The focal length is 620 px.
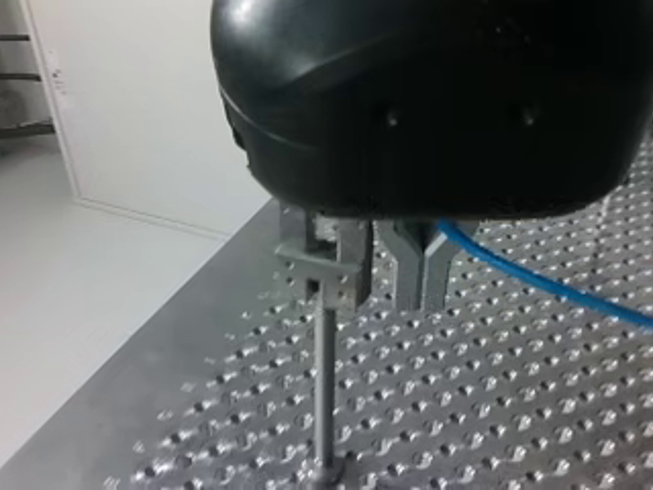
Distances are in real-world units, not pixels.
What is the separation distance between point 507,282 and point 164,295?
1.158 m

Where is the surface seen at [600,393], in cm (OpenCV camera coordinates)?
(14.5, 7.8, 31.8)

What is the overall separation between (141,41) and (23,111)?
2.426 ft

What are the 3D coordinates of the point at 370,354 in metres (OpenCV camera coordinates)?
(0.024, 0.061, 0.343)

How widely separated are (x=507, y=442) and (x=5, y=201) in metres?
1.775

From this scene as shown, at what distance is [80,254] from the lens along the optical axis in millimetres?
1570

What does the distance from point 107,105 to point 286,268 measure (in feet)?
4.701

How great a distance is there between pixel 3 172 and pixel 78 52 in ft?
2.030

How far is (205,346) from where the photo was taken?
34.8 centimetres

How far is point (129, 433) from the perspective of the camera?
299 millimetres

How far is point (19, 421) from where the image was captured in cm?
117.1

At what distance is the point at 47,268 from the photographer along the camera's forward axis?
5.006ft

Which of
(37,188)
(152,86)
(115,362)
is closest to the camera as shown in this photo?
(115,362)

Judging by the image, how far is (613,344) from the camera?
0.353 metres

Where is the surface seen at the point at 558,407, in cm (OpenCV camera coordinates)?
(11.9, 8.3, 31.1)

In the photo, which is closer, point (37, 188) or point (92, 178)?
point (92, 178)

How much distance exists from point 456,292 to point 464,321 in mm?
28

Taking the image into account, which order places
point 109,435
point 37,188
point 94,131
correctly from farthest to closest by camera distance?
1. point 37,188
2. point 94,131
3. point 109,435

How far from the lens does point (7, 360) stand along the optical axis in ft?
4.237

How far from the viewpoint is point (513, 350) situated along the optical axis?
0.347m

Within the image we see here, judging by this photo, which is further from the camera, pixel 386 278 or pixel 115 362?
pixel 386 278

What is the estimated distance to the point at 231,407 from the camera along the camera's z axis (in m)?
0.312

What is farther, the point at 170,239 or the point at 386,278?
the point at 170,239
